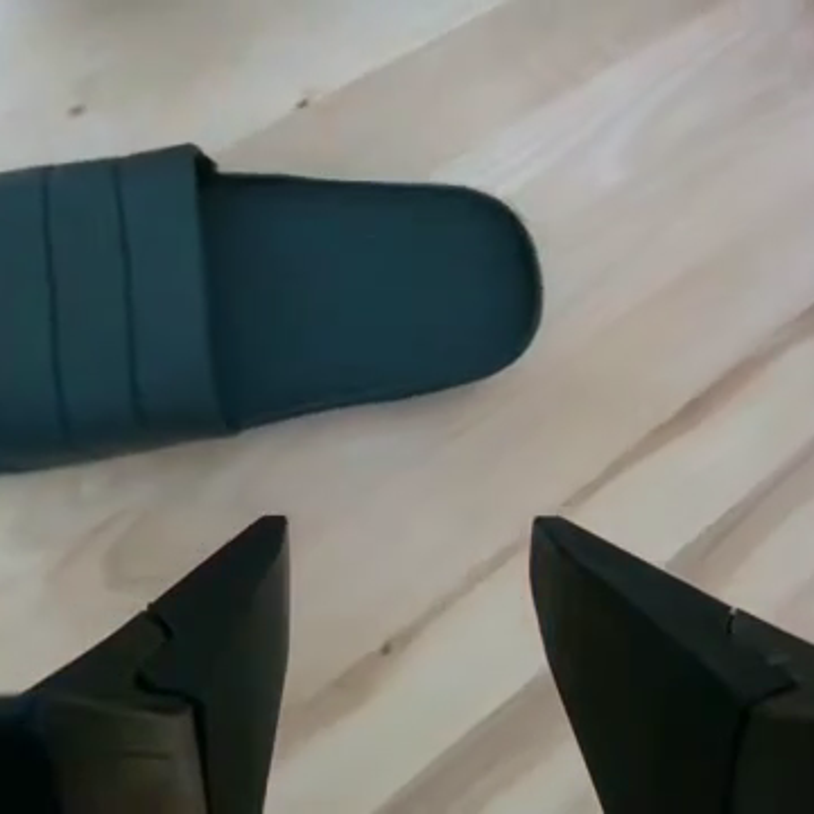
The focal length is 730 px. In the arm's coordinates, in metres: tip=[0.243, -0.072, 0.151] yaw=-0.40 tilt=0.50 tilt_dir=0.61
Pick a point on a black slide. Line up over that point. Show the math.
Black slide: pixel (170, 304)
Going straight down, the gripper lands at: (250, 498)
Offset right in the picture: about -0.031 m
Offset up in the picture: about 0.056 m
Picture right, in the arm's axes = (cos(yaw), sin(yaw)) = (cos(-0.40), sin(-0.40)) = (0.921, -0.389)
Picture up, in the arm's axes = (-sin(yaw), cos(yaw)) = (0.389, 0.921)
Move = offset right * picture right + offset up * picture up = -0.031 * (0.921, -0.389) + 0.056 * (0.389, 0.921) = (-0.007, 0.064) m
Goal = tip + move = (0.243, -0.072) + (-0.007, 0.064) = (0.236, -0.008) m
Length of the move = sqrt((-0.007)^2 + 0.064^2) = 0.064 m
Lined up before moving (within 0.02 m)? 0.064 >= 0.02, so no
